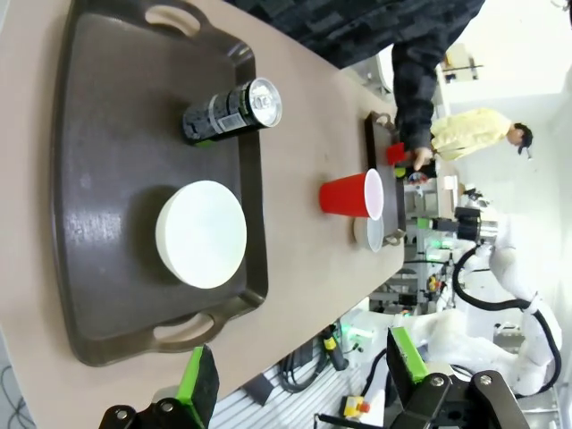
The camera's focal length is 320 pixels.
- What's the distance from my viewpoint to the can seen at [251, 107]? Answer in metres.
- The z-distance from the camera to the can seen at [251, 107] is 0.303 m.
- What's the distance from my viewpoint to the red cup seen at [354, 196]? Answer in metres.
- The z-distance from the camera to the red cup seen at [354, 196] is 0.598 m.
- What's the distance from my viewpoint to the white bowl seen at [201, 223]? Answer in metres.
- The z-distance from the camera to the white bowl seen at [201, 223] is 0.340 m.
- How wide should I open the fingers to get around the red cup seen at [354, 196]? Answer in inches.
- The real-world width of the red cup seen at [354, 196] is close to 3.1 in.
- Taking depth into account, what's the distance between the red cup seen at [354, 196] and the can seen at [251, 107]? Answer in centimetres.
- The distance separating the red cup seen at [354, 196] and the can seen at [251, 107] is roughly 34.5 cm.
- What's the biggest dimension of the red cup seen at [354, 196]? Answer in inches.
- The true length of the red cup seen at [354, 196], not its pixel size, is 5.2 in.
